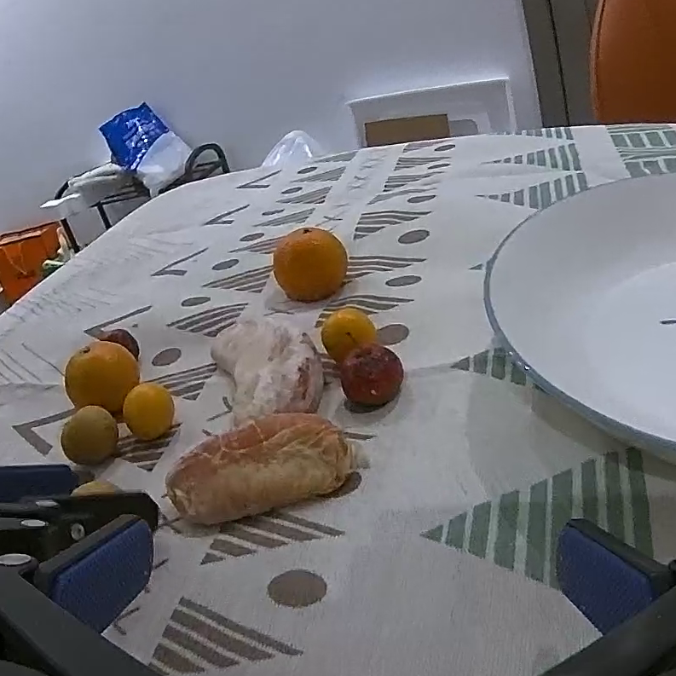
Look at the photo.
**If we want the orange at (311, 258) and the yellow fruit at (150, 408) less likely to touch, which way should the orange at (311, 258) be nudged sideways in the picture, right or left?
Options: left | right**
right

**If x-coordinates increased from the right edge toward the left edge, would the yellow fruit at (150, 408) have a higher x-coordinate than the orange at (311, 258)?
Options: no | yes**
yes

